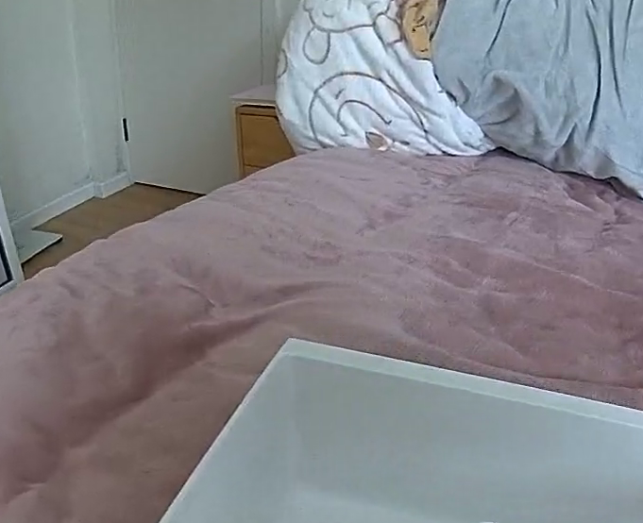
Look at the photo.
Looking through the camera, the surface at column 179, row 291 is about 51 cm away.
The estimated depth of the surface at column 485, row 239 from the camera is 66 cm.
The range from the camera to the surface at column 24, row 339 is 43 cm.
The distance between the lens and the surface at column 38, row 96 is 212 cm.
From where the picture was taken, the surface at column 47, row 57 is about 209 cm away.
